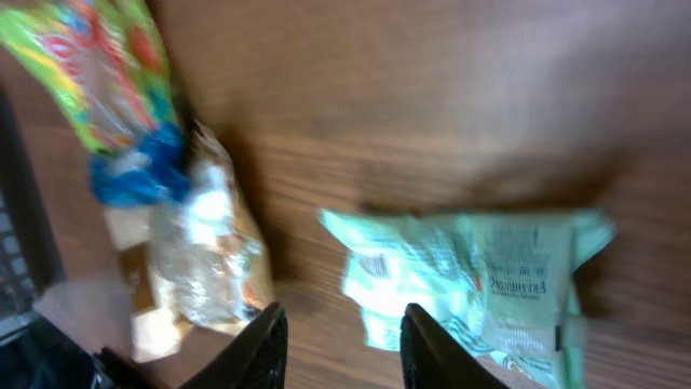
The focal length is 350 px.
The side offset from the fingertips to the pale green packet seen at (x=478, y=265) works out to 5cm to the right.
To be level with the pale green packet seen at (x=478, y=265), the gripper must still advance 4cm.
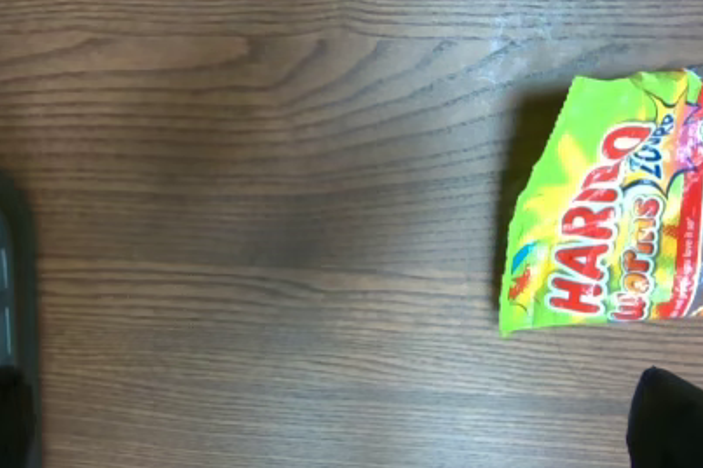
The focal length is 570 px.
The side offset from the fingertips to the packet seen at (x=698, y=161) works out to 17cm to the right.
To be level with the packet seen at (x=698, y=161), the gripper must still advance 17cm.
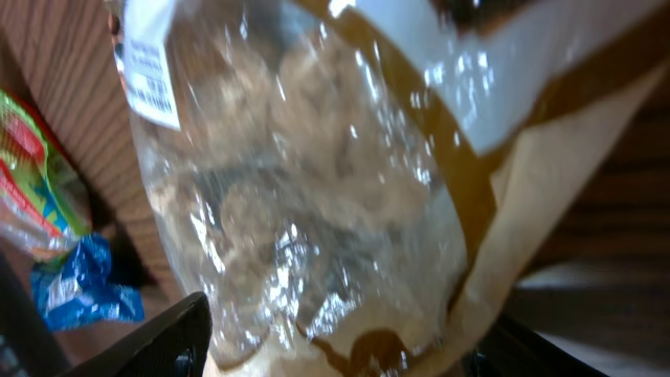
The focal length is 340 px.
The side offset from the fingertips to the bag seen at (x=375, y=139) works out to 1cm to the right.
To be level with the bag seen at (x=375, y=139), the gripper must still advance 1cm.
